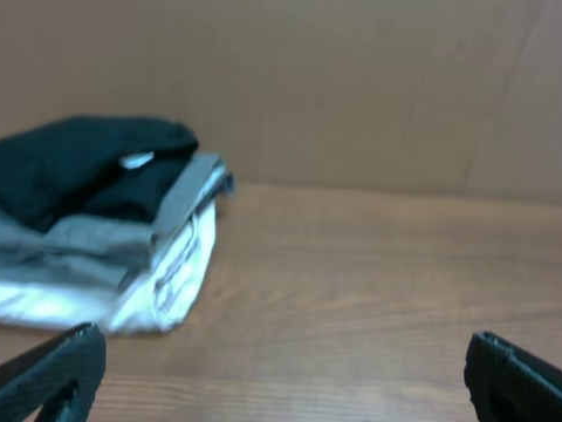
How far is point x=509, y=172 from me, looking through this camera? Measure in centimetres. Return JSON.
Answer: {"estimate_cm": 69}
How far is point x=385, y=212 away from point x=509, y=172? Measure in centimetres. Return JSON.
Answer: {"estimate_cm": 26}
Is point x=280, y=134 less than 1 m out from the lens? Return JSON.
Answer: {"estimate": true}
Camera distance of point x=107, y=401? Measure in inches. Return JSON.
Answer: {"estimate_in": 14}
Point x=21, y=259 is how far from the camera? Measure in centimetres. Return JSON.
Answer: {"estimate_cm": 38}
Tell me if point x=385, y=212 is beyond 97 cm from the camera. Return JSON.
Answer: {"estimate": false}
